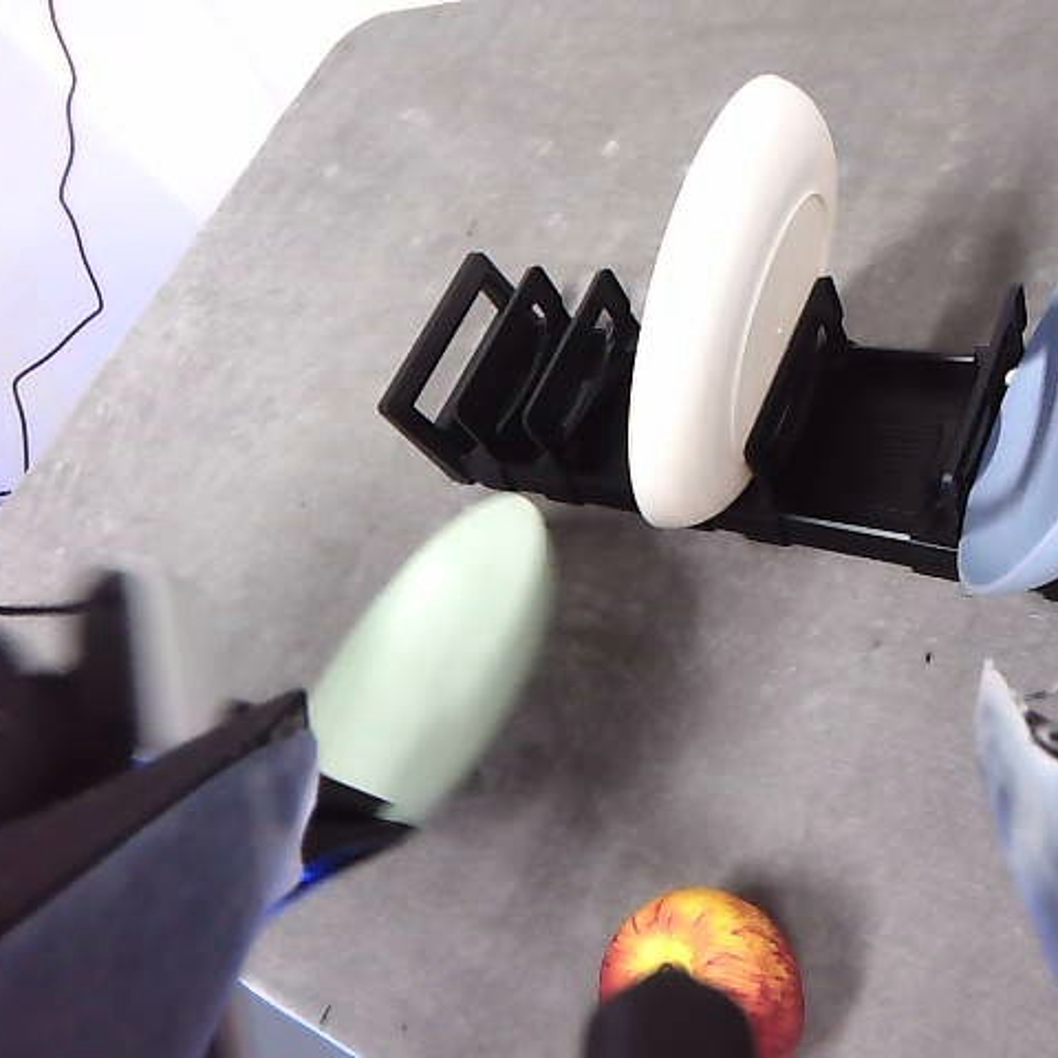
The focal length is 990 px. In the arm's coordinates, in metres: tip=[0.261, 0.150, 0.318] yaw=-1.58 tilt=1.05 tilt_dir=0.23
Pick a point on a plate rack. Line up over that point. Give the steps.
Plate rack: pixel (858, 474)
Where the gripper would land: below the image
Offset right in the image ≈ -0.002 m
Offset up in the image ≈ 0.259 m
Image right, in the arm's axes = (cos(yaw), sin(yaw)) = (cos(-1.58), sin(-1.58)) = (-0.009, -1.000)
Image up, in the arm's axes = (-sin(yaw), cos(yaw)) = (1.000, -0.009)
Move = offset right × image right + offset up × image up = -0.002 × (-0.009, -1.000) + 0.259 × (1.000, -0.009) = (0.259, 0.000) m
Target = tip + move = (0.261, 0.150) + (0.259, 0.000) = (0.520, 0.150) m
Distance to move = √(0.259² + 0.000²) = 0.259 m
Lined up before moving (within 0.02 m)? 0.259 ≥ 0.02, so no
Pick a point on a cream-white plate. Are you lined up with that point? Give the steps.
Cream-white plate: pixel (730, 298)
Where the gripper would land: below the image
Offset right in the image ≈ -0.020 m
Offset up in the image ≈ 0.227 m
Image right, in the arm's axes = (cos(yaw), sin(yaw)) = (cos(-1.58), sin(-1.58)) = (-0.009, -1.000)
Image up, in the arm's axes = (-sin(yaw), cos(yaw)) = (1.000, -0.009)
Move = offset right × image right + offset up × image up = -0.020 × (-0.009, -1.000) + 0.227 × (1.000, -0.009) = (0.227, 0.018) m
Target = tip + move = (0.261, 0.150) + (0.227, 0.018) = (0.488, 0.168) m
Distance to move = √(0.227² + 0.018²) = 0.228 m
Lined up (within 0.02 m)? 0.228 ≥ 0.02, so no
